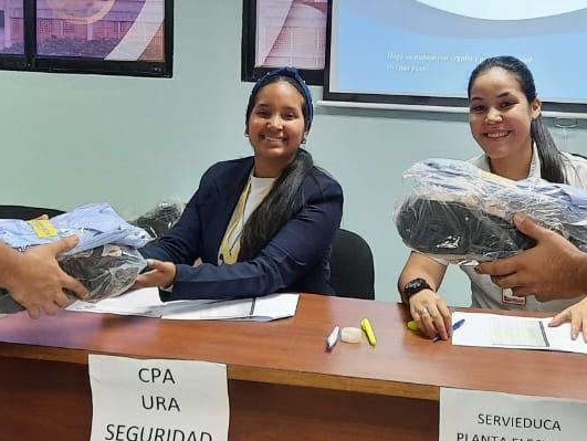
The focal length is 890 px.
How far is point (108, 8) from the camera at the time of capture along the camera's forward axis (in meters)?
3.78

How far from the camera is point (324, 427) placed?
5.39ft

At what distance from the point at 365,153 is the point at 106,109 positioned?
1140 mm

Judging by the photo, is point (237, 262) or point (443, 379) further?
point (237, 262)

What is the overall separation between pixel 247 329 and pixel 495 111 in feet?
2.56

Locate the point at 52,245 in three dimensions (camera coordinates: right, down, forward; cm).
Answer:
(-41, 4, 153)

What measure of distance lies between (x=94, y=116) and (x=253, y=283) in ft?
6.95

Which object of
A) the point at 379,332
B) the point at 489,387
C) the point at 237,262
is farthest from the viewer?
the point at 237,262

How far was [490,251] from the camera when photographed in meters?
1.41

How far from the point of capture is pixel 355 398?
1617 millimetres

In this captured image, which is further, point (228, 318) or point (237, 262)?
point (237, 262)

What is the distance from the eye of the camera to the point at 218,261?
7.45 ft

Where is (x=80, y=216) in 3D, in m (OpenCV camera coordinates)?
(-0.41, -0.01, 1.70)

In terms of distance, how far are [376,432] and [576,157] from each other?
993mm

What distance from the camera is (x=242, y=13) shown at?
3653mm

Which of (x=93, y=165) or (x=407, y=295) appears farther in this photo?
(x=93, y=165)

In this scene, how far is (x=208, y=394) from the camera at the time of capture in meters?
1.61

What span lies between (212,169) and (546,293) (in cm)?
124

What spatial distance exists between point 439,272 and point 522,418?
0.59 m

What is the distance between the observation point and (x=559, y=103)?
11.3ft

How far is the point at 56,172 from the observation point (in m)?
3.96

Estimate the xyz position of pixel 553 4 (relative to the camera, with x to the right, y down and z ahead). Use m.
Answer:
(1.00, -0.83, 3.37)

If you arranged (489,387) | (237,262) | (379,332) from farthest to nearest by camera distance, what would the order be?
1. (237,262)
2. (379,332)
3. (489,387)
